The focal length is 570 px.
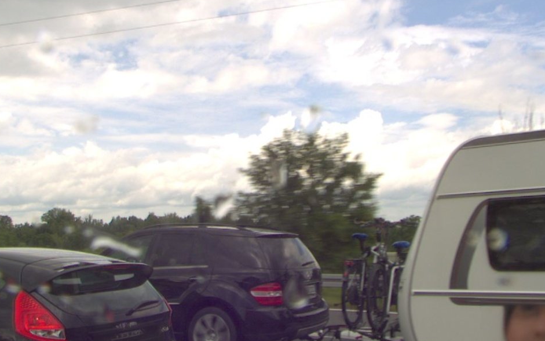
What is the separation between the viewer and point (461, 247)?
6.69m

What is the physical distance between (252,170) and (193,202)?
7.30 metres

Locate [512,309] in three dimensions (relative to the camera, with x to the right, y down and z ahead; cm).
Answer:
(217, 122, 525)

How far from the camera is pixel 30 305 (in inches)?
136

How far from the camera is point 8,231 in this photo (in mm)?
39671

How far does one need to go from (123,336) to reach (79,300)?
1003mm

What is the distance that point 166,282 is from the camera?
3096 mm

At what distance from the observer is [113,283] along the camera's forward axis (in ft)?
10.8

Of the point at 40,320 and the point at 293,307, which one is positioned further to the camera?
the point at 293,307

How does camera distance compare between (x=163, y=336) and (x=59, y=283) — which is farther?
(x=59, y=283)

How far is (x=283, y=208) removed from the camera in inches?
837

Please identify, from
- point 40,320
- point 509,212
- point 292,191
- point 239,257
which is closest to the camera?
point 40,320

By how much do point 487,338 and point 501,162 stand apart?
1550 mm

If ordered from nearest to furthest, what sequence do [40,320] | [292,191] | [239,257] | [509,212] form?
[40,320] < [509,212] < [239,257] < [292,191]

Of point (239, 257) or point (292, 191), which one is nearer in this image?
point (239, 257)

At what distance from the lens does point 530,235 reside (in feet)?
17.4

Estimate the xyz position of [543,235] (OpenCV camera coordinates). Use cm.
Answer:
(239, 57, 524)

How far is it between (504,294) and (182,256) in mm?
3104

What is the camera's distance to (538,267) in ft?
17.1

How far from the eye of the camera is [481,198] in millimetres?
5376

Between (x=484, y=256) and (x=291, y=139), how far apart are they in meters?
15.2

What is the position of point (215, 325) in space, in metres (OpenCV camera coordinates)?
(-0.32, 0.84, 3.14)

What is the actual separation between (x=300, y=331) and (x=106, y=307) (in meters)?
3.60
